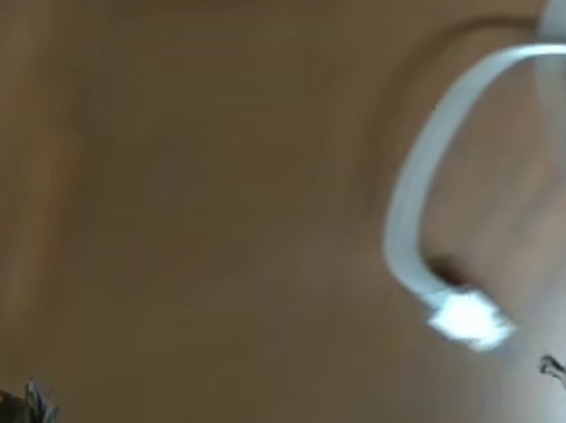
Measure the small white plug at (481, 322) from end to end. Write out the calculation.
Actual span ≈ 2.6 cm
Edge pixels: (439, 301), (506, 335)
Span in pixels = √((506 - 439)² + (335 - 301)²) = 75 px
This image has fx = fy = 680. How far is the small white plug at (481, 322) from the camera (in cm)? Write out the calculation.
Distance = focal length × actual span / span in pixels = 680 × 2.6 / 75 = 23.6 cm
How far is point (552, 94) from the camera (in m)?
0.21
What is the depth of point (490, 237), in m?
0.23
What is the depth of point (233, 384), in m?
0.27
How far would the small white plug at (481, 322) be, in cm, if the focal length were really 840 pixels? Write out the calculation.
Distance = focal length × actual span / span in pixels = 840 × 2.6 / 75 = 29.1 cm
